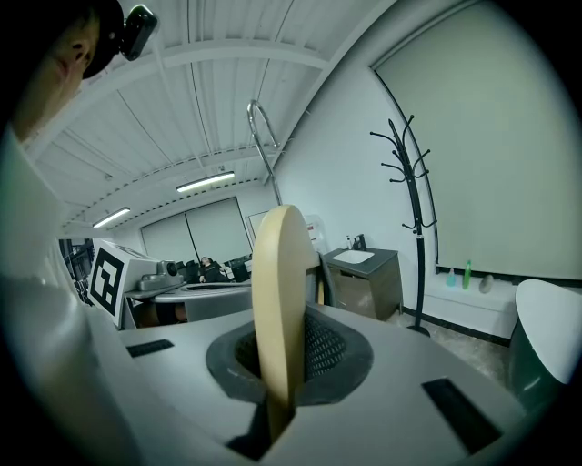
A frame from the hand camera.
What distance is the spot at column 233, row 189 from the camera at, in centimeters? 398.2 centimeters.
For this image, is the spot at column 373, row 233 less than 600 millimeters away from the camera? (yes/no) No.
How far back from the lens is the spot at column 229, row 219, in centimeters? 403.4 centimeters.
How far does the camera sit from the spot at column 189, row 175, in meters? 2.439 meters.
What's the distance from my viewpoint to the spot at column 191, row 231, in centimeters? 365.9 centimeters.
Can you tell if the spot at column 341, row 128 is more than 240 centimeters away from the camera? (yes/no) No.
